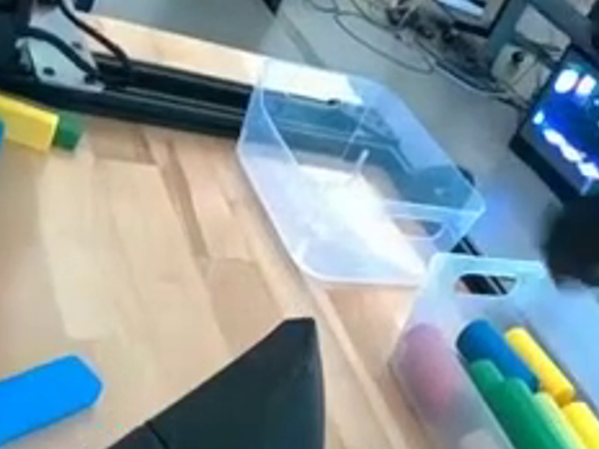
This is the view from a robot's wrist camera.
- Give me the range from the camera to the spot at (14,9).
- 61.9 cm.
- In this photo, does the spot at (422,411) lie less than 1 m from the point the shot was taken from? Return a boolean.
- True
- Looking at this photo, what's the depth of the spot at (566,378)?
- 58.8 cm.
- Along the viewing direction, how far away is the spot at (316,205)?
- 61.3 cm.
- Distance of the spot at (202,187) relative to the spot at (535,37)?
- 376.7 cm.
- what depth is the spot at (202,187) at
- 65.9 cm.
